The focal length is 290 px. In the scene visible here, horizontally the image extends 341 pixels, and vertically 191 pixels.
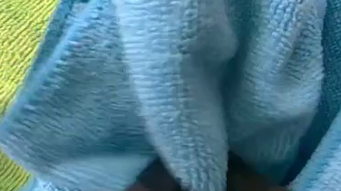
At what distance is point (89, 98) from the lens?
0.08 metres

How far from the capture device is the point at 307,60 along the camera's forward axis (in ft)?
0.30

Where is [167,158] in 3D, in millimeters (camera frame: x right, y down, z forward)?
(-1, 16, 75)

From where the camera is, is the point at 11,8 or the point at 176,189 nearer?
the point at 176,189

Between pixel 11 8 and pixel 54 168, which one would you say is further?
pixel 11 8

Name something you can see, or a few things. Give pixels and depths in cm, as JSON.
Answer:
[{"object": "blue towel", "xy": [241, 78], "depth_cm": 8.8}]

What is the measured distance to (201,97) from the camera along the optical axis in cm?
7.7

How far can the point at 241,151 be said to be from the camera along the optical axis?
0.10 m

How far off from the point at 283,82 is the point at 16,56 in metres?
0.09

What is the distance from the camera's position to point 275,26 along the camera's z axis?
83mm

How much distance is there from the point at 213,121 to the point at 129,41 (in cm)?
3.1

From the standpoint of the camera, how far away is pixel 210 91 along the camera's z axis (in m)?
0.08

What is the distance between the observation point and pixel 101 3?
77 mm

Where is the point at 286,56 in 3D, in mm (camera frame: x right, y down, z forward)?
(33, -11, 85)

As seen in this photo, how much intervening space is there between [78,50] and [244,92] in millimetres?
49

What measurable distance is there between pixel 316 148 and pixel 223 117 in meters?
0.04

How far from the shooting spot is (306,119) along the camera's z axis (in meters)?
0.10
